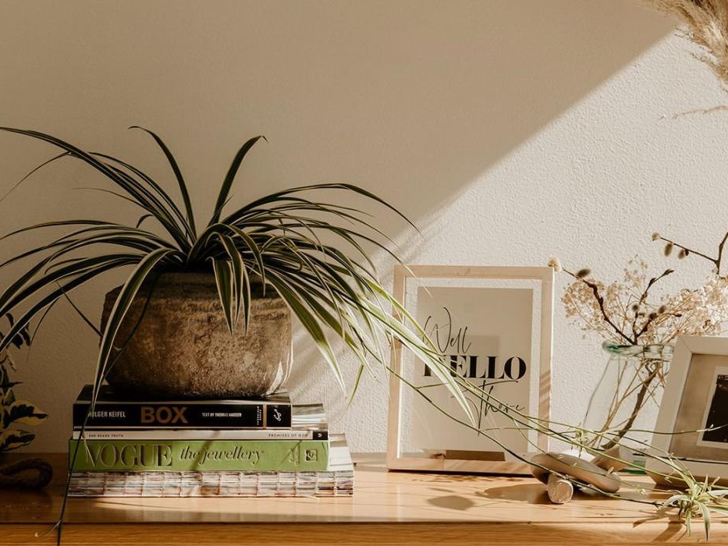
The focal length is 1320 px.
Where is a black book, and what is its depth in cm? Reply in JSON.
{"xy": [182, 413], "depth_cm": 148.1}
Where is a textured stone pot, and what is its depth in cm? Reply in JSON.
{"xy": [199, 342], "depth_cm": 147.1}
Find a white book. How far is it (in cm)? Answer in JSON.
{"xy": [203, 434], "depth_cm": 148.3}
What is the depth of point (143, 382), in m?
1.50
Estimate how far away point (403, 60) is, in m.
1.75
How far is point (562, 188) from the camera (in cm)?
178.9
